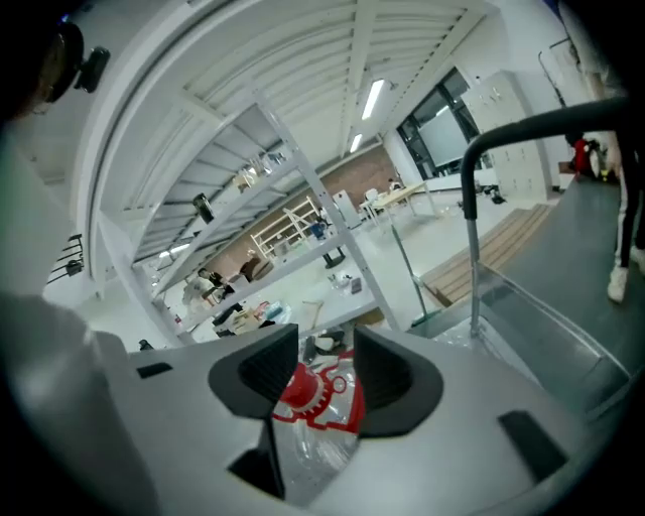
Q: Which of the two, the white metal shelving at pixel <302, 258> or the spot at pixel <404, 123>, is further from the camera? Answer in a sentence.
A: My answer is the spot at pixel <404, 123>.
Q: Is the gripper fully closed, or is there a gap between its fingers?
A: Partly open, with a gap.
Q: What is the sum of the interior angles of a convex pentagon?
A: The interior angles of a convex pentagon add up to 540 degrees.
Q: Under 3 metres from the camera, the spot at pixel <337, 146>? Answer yes or no.
A: no
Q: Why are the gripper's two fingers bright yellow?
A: They are black, not yellow.
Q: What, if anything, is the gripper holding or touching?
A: The gripper appears to be holding a clear plastic item with red markings.
Q: Please report the distance between the lens and the spot at pixel <349, 209>. A rough figure will do. Answer in a sentence.
A: That's 5.5 metres.
